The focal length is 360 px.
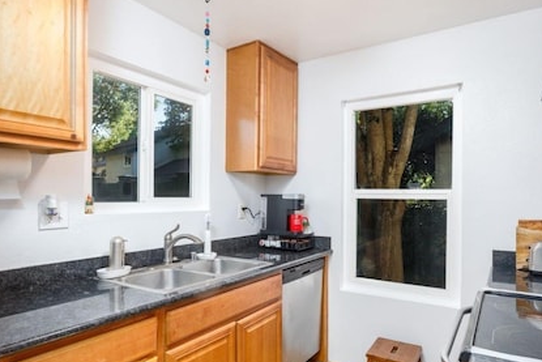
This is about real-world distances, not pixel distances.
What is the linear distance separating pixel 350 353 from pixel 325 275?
0.60m

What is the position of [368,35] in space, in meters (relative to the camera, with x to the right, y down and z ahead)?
(0.67, -0.97, 2.48)

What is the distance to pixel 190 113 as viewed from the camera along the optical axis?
2.59 m

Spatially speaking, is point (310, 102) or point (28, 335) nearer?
point (28, 335)

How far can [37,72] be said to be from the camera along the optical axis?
4.60 ft

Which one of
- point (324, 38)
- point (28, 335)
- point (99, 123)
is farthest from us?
point (324, 38)

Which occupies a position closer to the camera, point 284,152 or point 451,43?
point 451,43

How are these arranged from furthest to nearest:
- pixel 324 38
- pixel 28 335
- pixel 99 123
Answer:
pixel 324 38
pixel 99 123
pixel 28 335

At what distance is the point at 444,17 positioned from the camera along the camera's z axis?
220cm

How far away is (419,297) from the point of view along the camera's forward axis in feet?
7.94

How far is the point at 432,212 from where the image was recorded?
2.45 m

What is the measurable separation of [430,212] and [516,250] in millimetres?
635

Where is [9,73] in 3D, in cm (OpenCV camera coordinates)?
(-91, -37, 133)

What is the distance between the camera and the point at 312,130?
2.90m

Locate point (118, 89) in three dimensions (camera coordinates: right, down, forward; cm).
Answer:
(-87, -52, 215)

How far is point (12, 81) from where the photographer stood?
133cm

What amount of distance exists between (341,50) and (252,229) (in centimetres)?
153

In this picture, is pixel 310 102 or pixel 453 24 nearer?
pixel 453 24

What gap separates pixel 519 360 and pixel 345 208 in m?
1.94

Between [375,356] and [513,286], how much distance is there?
1004mm

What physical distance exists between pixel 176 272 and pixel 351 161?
152 cm

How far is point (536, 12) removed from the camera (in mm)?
2066

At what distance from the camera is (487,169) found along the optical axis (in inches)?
85.6
